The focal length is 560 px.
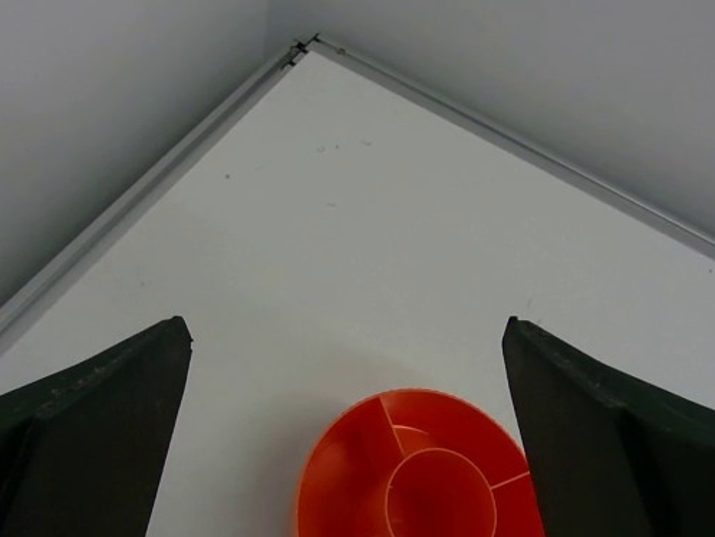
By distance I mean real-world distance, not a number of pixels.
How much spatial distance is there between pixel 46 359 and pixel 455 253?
0.35m

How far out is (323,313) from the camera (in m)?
0.47

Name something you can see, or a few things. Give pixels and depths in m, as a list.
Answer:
- orange tub (422, 507): 0.366 m

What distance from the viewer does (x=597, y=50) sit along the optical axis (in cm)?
59.9

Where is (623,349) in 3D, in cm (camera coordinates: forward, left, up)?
(51.7, -24.8, -7.6)

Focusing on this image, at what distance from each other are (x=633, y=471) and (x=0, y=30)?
0.48 m

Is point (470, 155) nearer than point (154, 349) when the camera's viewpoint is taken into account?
No

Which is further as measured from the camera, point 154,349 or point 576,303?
point 576,303

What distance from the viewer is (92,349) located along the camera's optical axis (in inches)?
16.40

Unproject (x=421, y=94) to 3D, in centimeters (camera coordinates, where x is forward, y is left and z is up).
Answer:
(70.0, -8.0, 21.8)

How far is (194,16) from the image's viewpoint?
60.1cm

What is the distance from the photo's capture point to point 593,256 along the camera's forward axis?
1.886ft

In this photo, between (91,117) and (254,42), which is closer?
(91,117)

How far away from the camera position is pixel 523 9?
60.5 cm

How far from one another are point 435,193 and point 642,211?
271 millimetres

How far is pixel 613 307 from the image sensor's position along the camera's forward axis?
1.779 ft

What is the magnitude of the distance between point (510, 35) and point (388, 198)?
0.831ft

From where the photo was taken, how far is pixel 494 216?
1.893 feet
